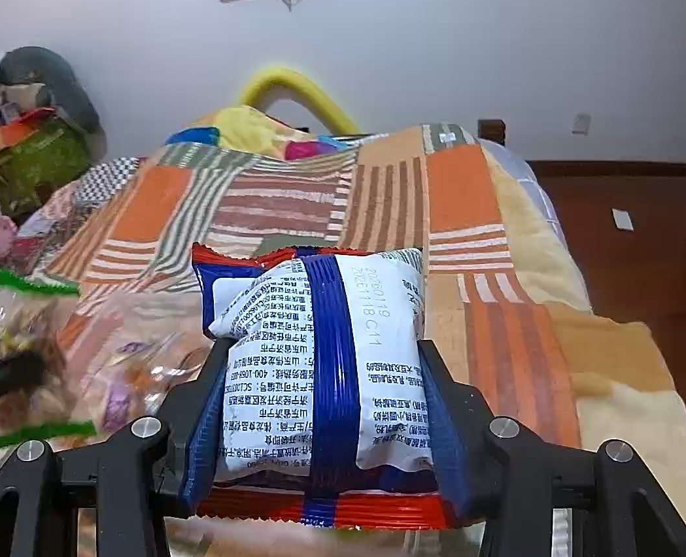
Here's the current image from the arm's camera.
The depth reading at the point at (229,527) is 20.4 cm.
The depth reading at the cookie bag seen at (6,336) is 16.5 cm.
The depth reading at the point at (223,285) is 12.5 cm.
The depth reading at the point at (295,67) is 136.3 cm.
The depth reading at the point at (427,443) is 9.3 cm.
